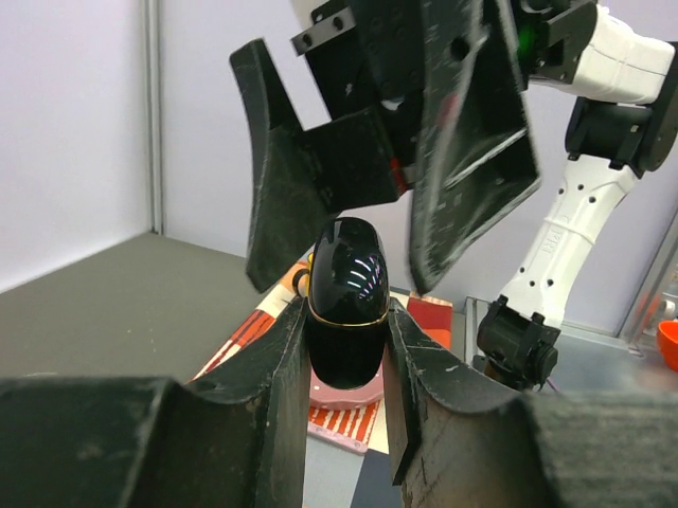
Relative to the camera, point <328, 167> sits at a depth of 0.225 metres.
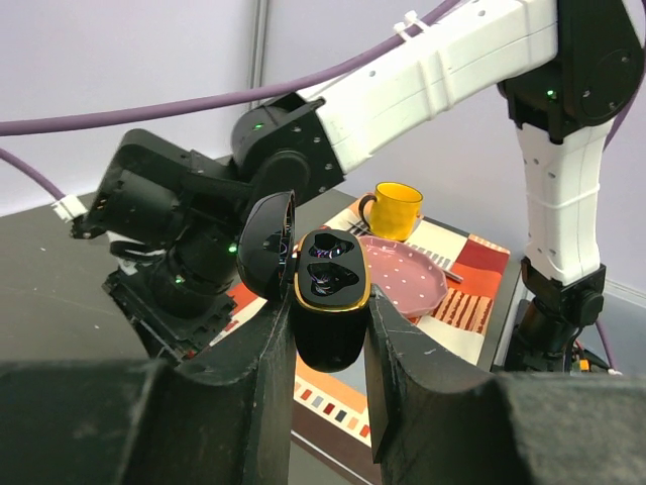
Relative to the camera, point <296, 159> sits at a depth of 0.246 metres.
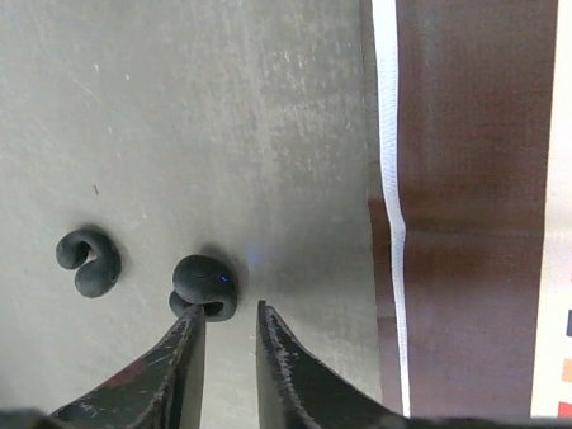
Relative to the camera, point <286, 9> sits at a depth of 0.115 metres.
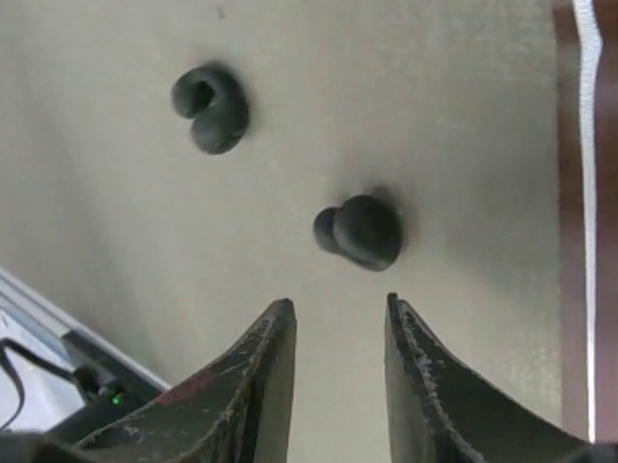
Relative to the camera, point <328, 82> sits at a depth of 0.162 metres.
